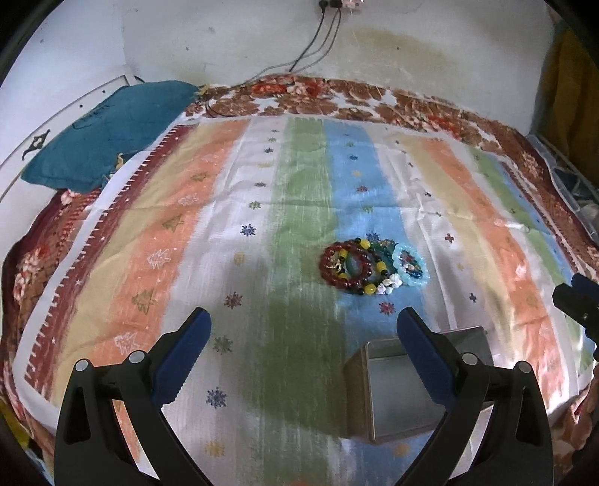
[request] Tell me the distance from the viewpoint to the spot at (151,114).
A) 14cm
B) 27cm
C) 53cm
[reply] C)
[request] Tell me: the spot at (352,296) or the spot at (234,238), which is nearer the camera?
A) the spot at (352,296)
B) the spot at (234,238)
[reply] A)
[request] What's the distance from my viewpoint to the spot at (344,57)?
A) 108cm
B) 42cm
C) 68cm
D) 172cm
[reply] C)
[request] Please tell me whether the spot at (347,178) or the spot at (316,109) is farther from the camera.
A) the spot at (316,109)
B) the spot at (347,178)
[reply] A)
[request] Tell me the distance from the viewpoint to the spot at (353,422).
A) 16cm
B) 30cm
[reply] A)
